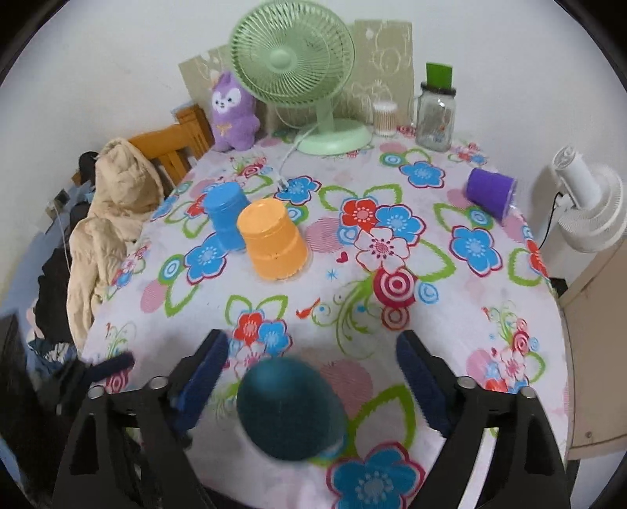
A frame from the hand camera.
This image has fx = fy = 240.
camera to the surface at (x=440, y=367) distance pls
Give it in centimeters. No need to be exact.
around 8 cm
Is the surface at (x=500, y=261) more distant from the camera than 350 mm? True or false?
false
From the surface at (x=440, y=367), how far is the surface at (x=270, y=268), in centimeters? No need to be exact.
around 21 cm
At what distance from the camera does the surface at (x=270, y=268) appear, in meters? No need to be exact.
around 0.27 m
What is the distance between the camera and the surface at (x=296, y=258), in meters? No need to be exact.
around 0.27 m
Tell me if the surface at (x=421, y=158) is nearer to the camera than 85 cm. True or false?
true
